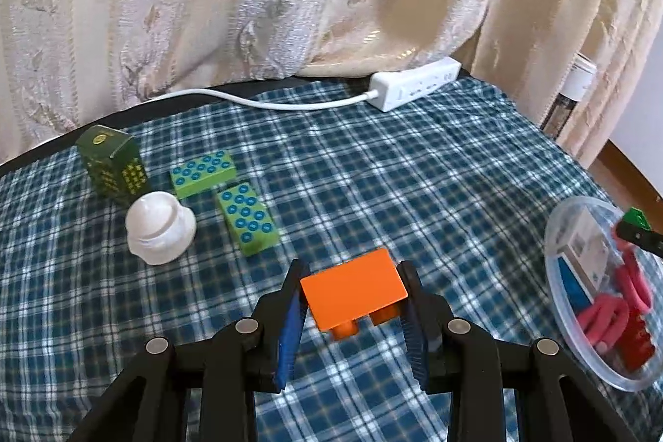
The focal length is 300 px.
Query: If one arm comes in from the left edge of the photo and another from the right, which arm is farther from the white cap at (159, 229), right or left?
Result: right
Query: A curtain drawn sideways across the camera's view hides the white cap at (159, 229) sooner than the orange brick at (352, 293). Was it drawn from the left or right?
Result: left
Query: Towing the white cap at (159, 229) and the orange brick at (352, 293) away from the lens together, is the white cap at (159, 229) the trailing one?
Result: no
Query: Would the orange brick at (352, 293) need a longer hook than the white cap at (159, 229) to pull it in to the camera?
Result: no
